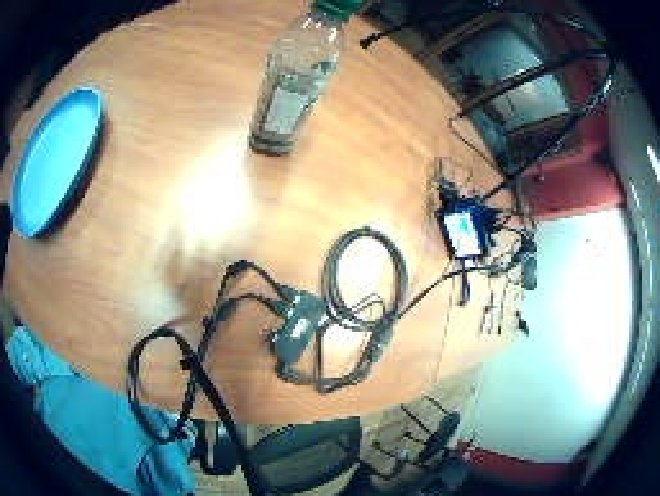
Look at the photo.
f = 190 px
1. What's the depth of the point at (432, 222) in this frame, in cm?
About 41.0 cm.
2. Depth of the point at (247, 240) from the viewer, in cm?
The depth is 23.3 cm.
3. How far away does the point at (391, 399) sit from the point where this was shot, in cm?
30.8 cm, roughly.
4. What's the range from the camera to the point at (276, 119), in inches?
7.2 in, roughly.
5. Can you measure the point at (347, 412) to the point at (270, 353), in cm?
Somewhere around 18.4 cm.
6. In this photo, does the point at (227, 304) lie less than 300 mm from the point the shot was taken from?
yes
